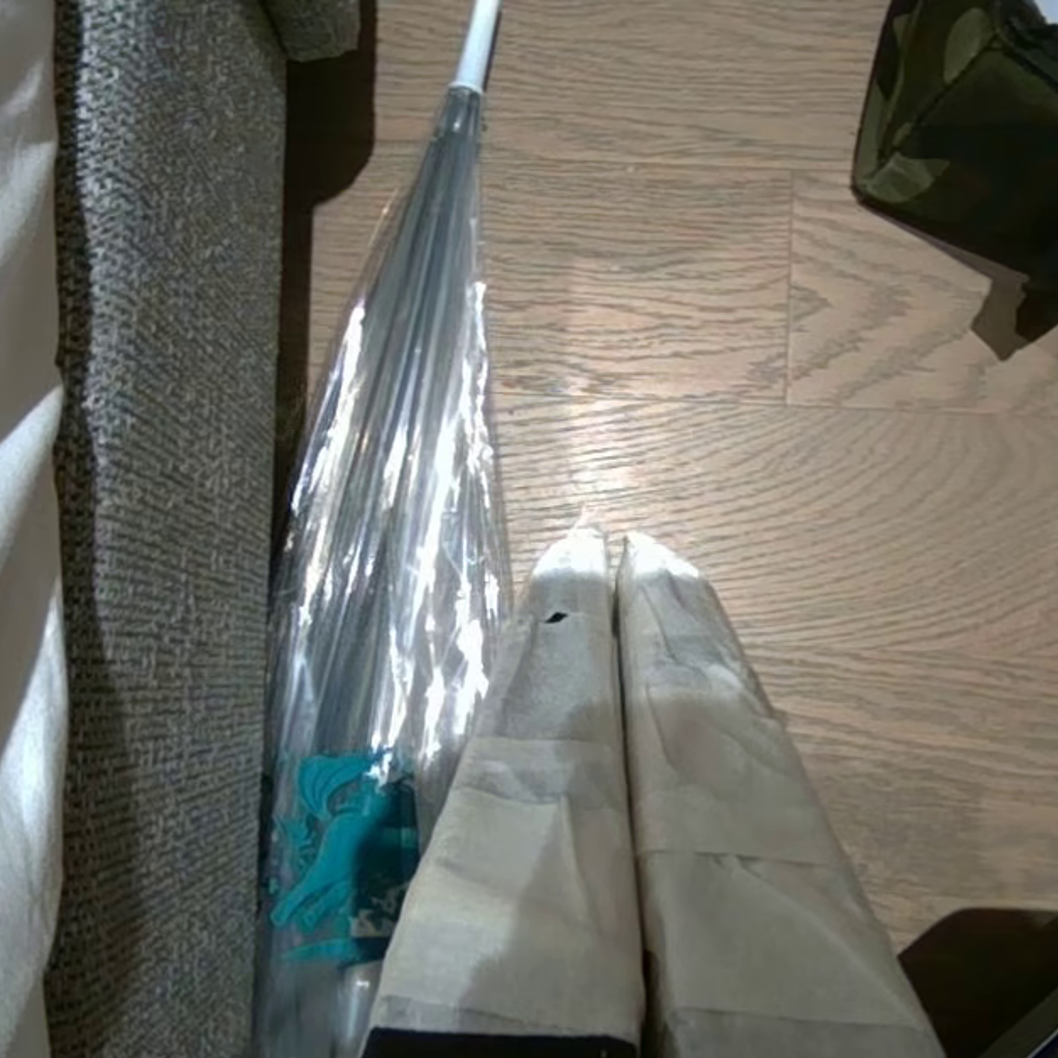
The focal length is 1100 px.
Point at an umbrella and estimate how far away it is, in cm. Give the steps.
Location: (387, 594)
Edge pixels: (286, 545), (506, 562)
Size in pixels = √((506 - 286)² + (562 - 545)²) = 221 px
True size ≈ 11.6 cm
Depth = focal length × true size / size in pixels = 1100 × 11.6 / 221 = 57.7 cm
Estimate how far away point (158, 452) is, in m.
0.333
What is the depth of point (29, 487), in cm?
25.7
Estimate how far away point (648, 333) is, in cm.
60.6
